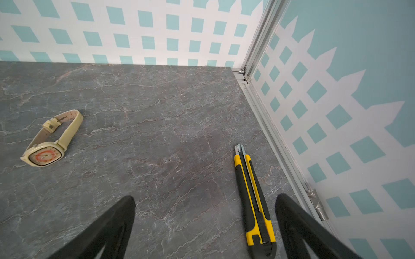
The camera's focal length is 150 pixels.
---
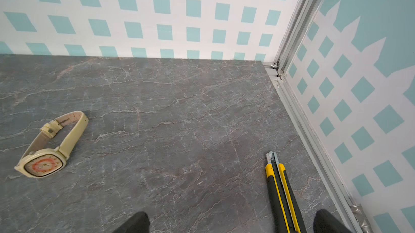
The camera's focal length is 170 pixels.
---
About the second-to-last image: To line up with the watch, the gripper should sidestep left.
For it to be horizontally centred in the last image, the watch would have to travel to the right.
